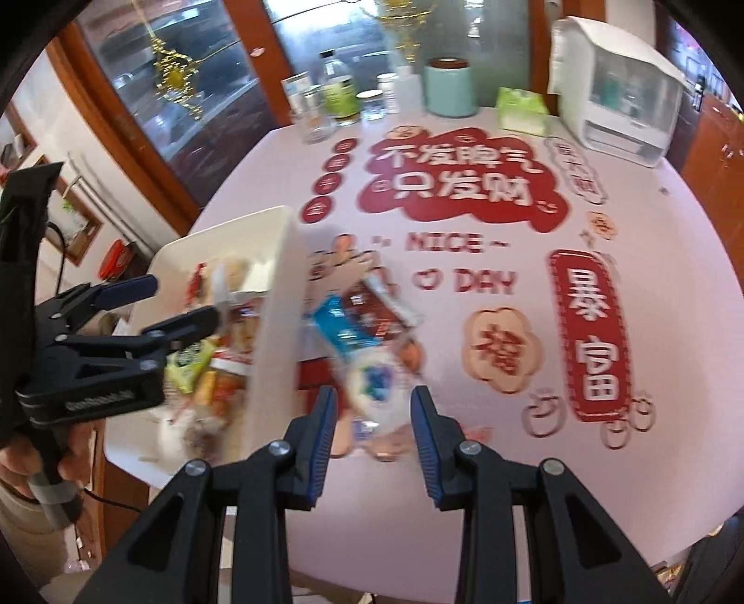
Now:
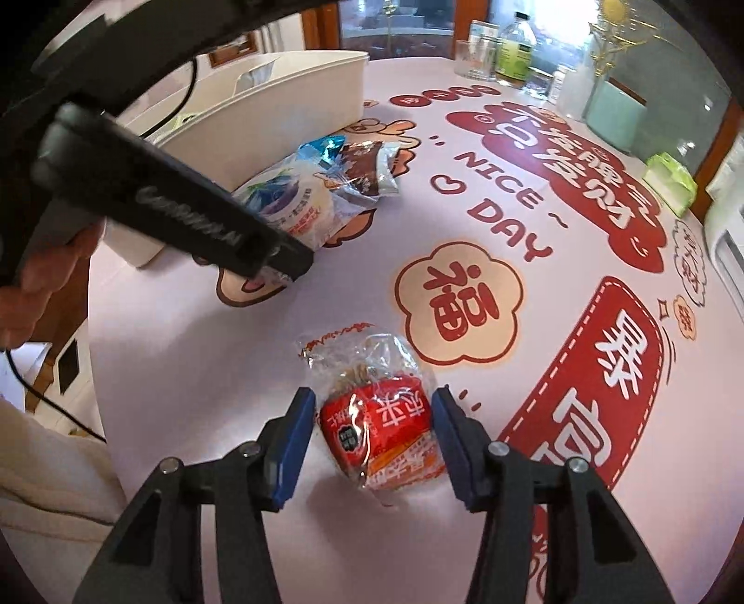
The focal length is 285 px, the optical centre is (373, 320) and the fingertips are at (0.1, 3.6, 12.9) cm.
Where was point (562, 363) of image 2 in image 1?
[566, 334]
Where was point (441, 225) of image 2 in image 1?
[454, 315]
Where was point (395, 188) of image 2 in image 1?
[413, 313]
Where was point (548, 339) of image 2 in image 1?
[551, 328]
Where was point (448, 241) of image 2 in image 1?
[467, 322]
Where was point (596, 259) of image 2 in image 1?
[535, 249]
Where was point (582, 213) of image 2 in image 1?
[504, 220]
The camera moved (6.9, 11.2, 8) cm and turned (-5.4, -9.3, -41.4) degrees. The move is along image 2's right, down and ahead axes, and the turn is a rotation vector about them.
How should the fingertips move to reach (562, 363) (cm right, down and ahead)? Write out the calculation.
Same point in image 1: (566, 334)
Lens distortion: too large to triangulate
Depth ≈ 14.6 cm
Right of the camera ≈ 11.7 cm
Down from the camera ≈ 2.6 cm
Offset = (right, down, depth) − fingertips = (11.7, 2.6, 14.6) − (0.1, 3.6, 12.9) = (11.6, -1.0, 1.7) cm
Is that point where the fingertips would close? no
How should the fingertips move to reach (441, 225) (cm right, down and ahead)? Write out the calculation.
Same point in image 1: (454, 315)
Lens distortion: small
Corrected for the turn = (454, 315) rotated by (5.4, 9.3, 41.4) degrees = (494, 364)
Disparity in y = 364 − 225 = 139 px
Pixels from centre = 364 − 320 = 44 px
Depth = (focal length × move down − pixels from centre × move ahead) / disparity = (285 × 11.2 − 44 × 8) / 139 = (3192 − 352) / 139 = 2840 / 139 = 20.4 cm
Right of the camera ≈ 5.1 cm
Down from the camera ≈ -7.2 cm
Offset = (right, down, depth) − fingertips = (5.1, -7.2, 20.4) − (0.1, 3.6, 12.9) = (5.0, -10.8, 7.5) cm
Is that point where the fingertips would close? no
